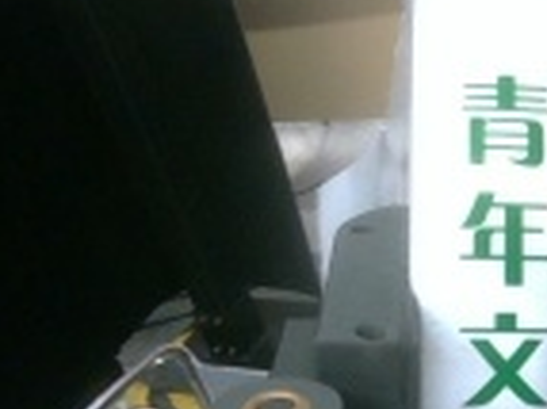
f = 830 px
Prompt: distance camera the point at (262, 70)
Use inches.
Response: The camera is 73.6 inches from the point at (262, 70).

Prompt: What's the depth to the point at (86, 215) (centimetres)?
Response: 155.5 centimetres.

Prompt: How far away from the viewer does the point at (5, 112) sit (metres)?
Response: Close to 1.425 metres.

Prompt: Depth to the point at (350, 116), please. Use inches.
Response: Maybe 71.4 inches.

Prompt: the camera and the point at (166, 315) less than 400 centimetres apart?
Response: yes

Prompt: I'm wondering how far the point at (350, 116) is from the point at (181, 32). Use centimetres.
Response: I get 54.6 centimetres.

